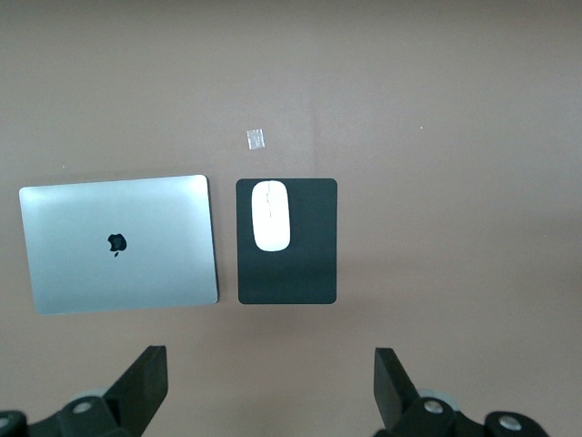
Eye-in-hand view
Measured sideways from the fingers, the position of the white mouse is 3 centimeters to the left.
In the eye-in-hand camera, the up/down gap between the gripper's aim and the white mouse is 6 centimeters up.
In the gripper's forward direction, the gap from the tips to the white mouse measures 40 centimeters.
